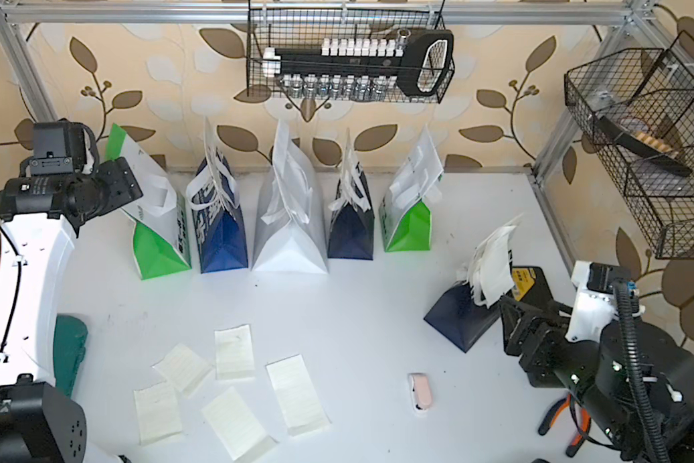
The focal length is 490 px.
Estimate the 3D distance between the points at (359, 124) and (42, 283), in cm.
85.6
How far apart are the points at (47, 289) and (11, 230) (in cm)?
7.6
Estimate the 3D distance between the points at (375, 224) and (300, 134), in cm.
28.1
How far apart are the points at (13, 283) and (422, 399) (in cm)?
66.5
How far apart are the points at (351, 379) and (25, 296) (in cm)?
61.0
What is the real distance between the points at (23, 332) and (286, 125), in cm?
66.5
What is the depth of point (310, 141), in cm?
120.9
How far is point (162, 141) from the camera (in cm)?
120.1
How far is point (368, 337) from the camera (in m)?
0.940
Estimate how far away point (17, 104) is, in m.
1.071
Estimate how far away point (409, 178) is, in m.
0.989
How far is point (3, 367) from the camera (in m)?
0.430
